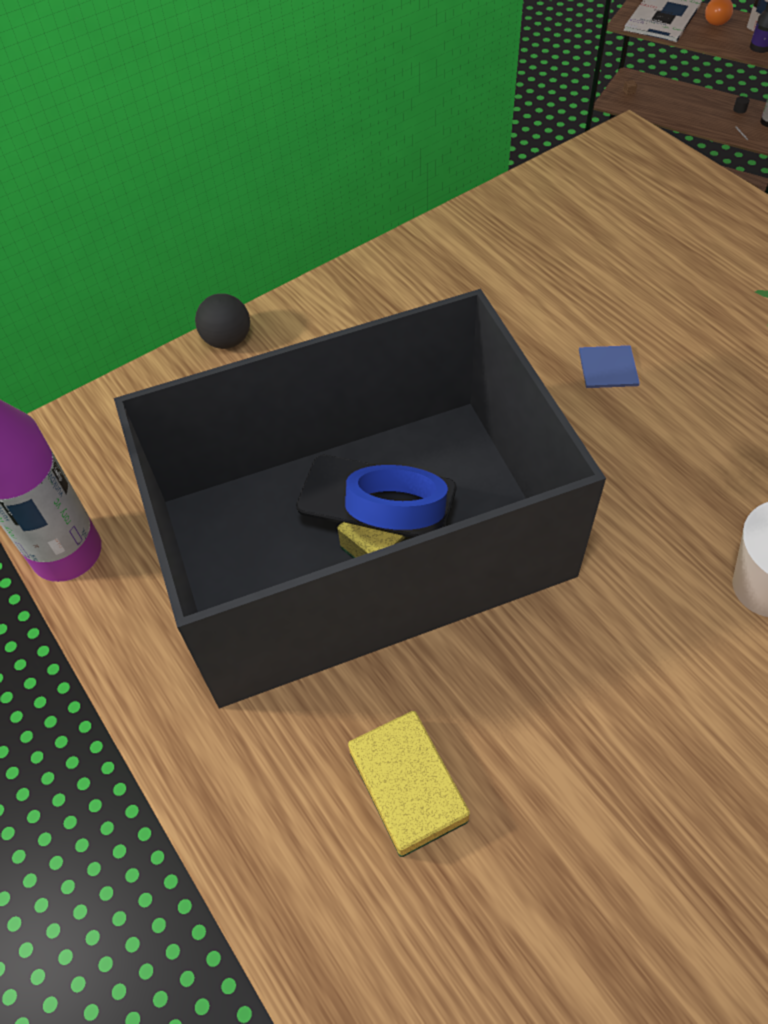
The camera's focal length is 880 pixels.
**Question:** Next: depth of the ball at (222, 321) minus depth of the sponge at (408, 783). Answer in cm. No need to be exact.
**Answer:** About 29 cm further away.

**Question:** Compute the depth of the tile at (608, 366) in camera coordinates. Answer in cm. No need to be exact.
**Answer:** Approximately 106 cm.

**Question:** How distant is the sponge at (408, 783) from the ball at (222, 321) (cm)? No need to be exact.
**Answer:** About 58 cm.

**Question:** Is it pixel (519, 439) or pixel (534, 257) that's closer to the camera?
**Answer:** Pixel (519, 439) is closest.

